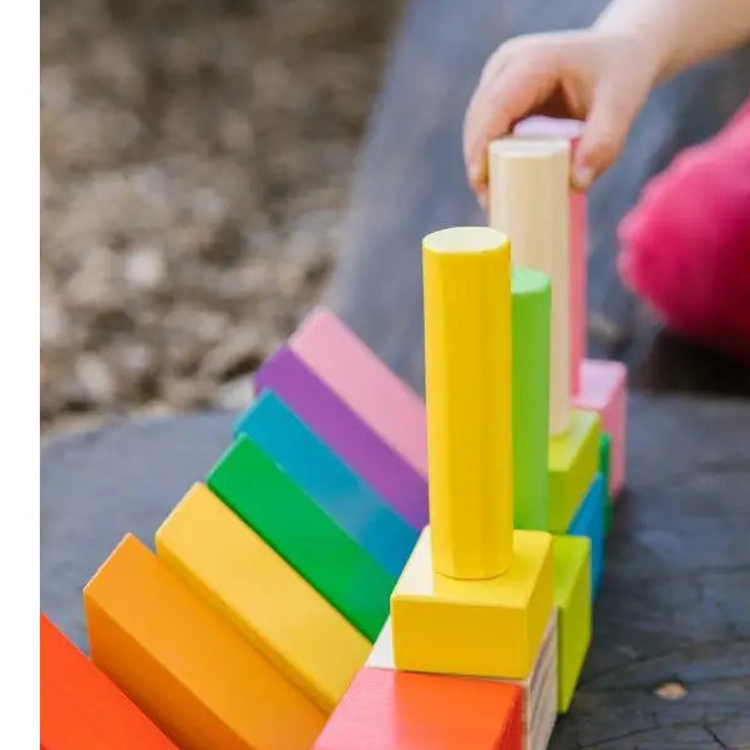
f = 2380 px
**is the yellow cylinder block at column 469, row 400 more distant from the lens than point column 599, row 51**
no

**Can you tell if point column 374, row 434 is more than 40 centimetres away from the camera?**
yes

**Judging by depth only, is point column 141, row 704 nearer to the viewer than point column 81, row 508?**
yes

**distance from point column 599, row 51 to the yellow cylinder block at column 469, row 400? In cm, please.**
22

